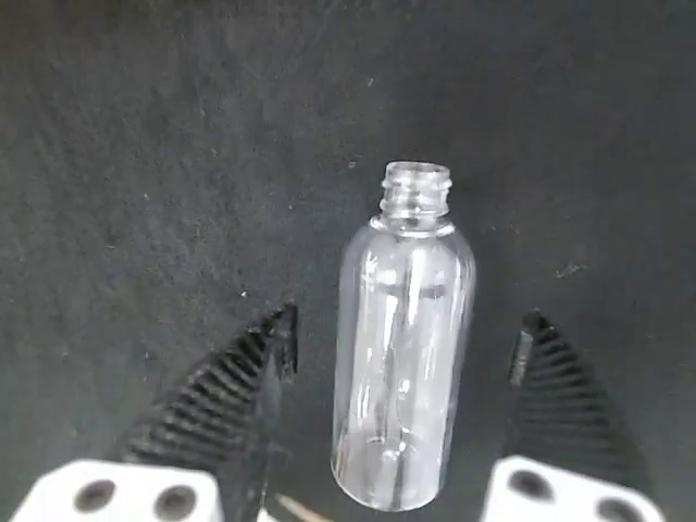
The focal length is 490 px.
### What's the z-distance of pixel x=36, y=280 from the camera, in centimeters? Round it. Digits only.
18

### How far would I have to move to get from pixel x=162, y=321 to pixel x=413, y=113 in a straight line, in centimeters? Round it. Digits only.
12

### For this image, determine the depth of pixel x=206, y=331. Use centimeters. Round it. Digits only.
19

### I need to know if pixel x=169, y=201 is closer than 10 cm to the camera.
No

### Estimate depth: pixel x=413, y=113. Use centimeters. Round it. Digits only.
16

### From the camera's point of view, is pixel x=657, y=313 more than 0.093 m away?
Yes

